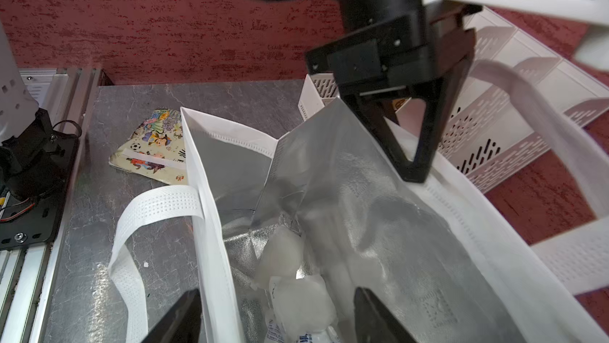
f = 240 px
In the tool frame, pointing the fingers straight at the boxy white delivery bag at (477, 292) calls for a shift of 13 centimeters right and 5 centimeters down.
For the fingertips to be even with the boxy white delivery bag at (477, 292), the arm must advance 4 centimeters.
